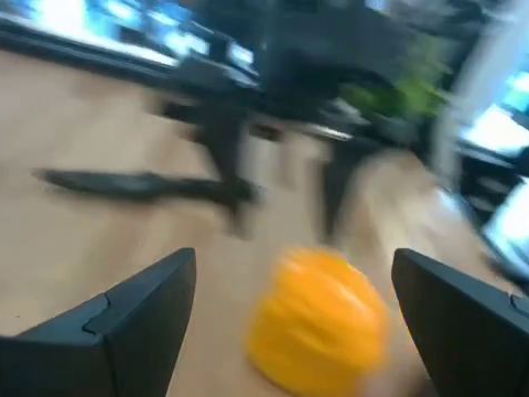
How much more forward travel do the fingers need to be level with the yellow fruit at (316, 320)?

About 5.1 cm.

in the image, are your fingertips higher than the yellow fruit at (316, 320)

Yes.

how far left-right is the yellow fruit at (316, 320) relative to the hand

1.3 cm right.

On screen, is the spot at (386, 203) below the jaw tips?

No.

